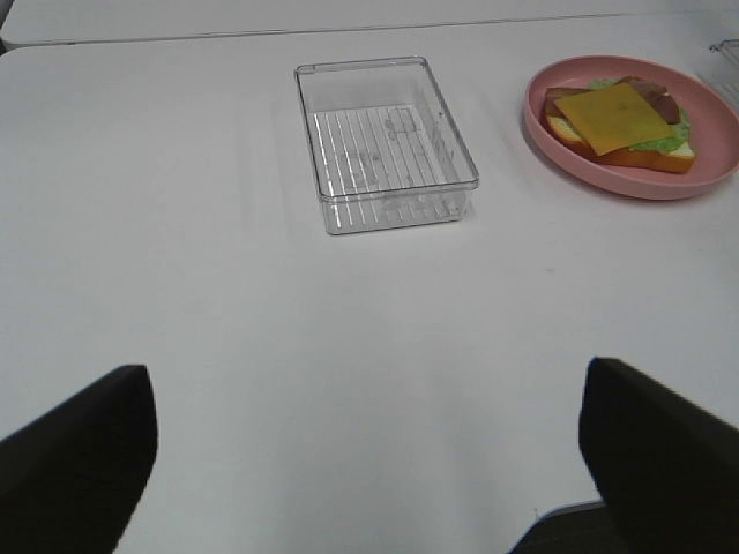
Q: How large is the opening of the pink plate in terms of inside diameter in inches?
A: 7.6
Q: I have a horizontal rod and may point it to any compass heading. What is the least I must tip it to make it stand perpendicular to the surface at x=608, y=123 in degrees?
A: 88
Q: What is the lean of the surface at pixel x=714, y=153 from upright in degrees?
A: 61
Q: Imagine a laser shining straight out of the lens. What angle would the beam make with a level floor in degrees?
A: 52
